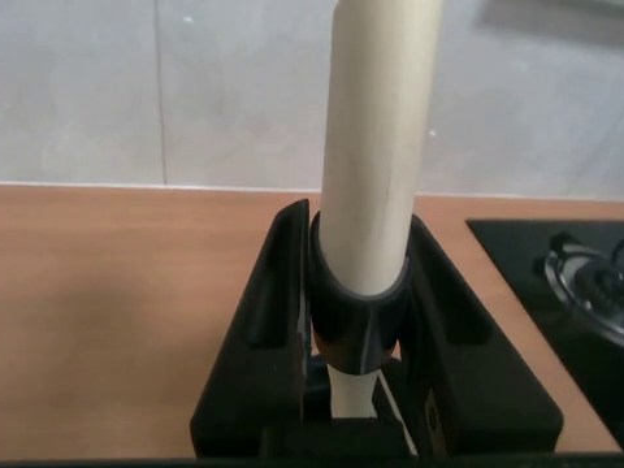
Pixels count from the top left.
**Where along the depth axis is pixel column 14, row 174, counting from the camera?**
538 millimeters

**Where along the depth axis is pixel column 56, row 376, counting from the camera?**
360 millimeters

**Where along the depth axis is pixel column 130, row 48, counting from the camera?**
466 millimeters

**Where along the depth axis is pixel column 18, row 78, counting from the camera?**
464 millimeters

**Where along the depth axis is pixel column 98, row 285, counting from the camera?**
434 millimeters

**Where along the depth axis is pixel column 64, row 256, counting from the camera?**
449 millimeters

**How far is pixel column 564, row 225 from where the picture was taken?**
754 millimeters

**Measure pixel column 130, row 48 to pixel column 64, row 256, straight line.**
237 millimeters

